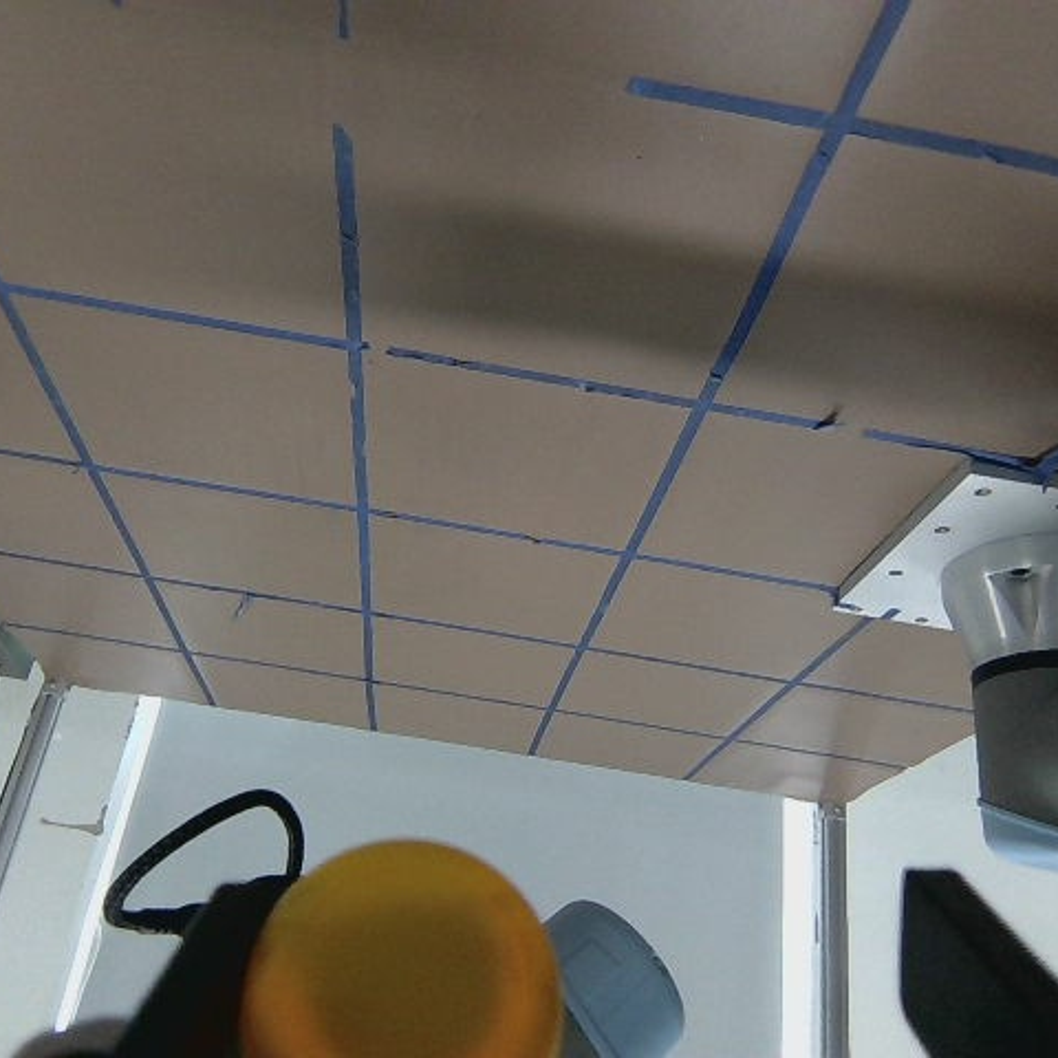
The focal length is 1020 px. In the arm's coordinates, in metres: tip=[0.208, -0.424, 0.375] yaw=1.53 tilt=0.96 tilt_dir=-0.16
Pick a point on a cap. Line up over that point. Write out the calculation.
Cap: pixel (404, 959)
Going straight down, the gripper lands: above the image
Gap right in the image ≈ -0.022 m
Gap up in the image ≈ 0.033 m (measured in the arm's xy plane; from this camera angle, the point appears below the landing spot)
Image right, in the arm's axes = (cos(yaw), sin(yaw)) = (cos(1.53), sin(1.53)) = (0.041, 0.999)
Image up, in the arm's axes = (-sin(yaw), cos(yaw)) = (-0.999, 0.041)
Move = gap right × image right + gap up × image up = -0.022 × (0.041, 0.999) + 0.033 × (-0.999, 0.041) = (-0.034, -0.021) m
Target = tip + move = (0.208, -0.424) + (-0.034, -0.021) = (0.174, -0.445) m
Length of the move = √((-0.034)² + (-0.021)²) = 0.040 m
Lined up to begin with (within 0.02 m)? 0.040 ≥ 0.02, so no
